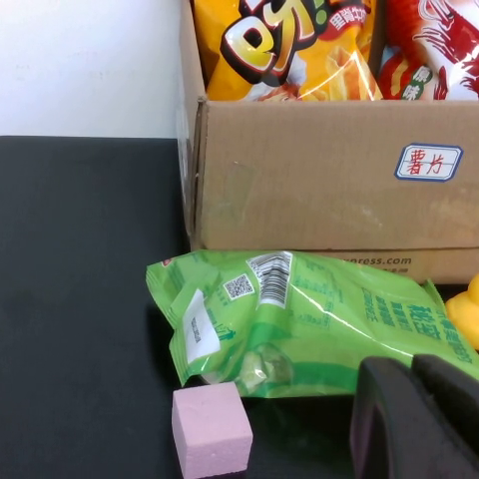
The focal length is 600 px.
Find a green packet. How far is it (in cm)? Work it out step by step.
Pixel: (302, 323)
Endpoints: (169, 324), (452, 324)
Apparent size = 452 - 169 = 283 px
Real size ≈ 17.0 cm
Distance from the camera = focal length · real size / apparent size = 600 · 17.0 / 283 = 36.0 cm
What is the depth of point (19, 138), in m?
0.626
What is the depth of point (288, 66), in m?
0.457
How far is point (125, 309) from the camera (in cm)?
43.7
